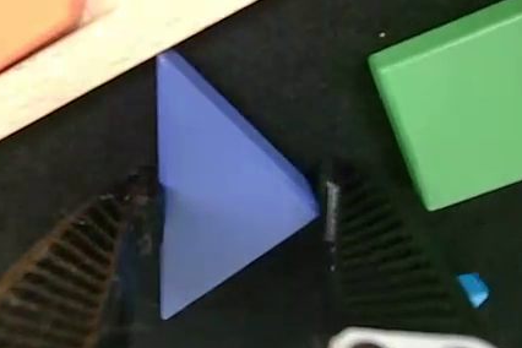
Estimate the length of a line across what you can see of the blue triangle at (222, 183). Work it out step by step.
True size ≈ 3.1 cm
Edge pixels: (163, 185), (307, 182)
Size in pixels = sqrt((307 - 163)^2 + (185 - 182)^2) = 144 px
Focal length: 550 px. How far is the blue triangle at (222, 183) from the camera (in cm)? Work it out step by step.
Depth = focal length * true size / size in pixels = 550 * 3.1 / 144 = 11.8 cm
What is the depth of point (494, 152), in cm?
11.2
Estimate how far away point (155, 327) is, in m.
0.144
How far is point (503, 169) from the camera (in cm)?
11.4
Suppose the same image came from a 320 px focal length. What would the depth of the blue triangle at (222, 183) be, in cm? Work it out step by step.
Depth = focal length * true size / size in pixels = 320 * 3.1 / 144 = 6.9 cm
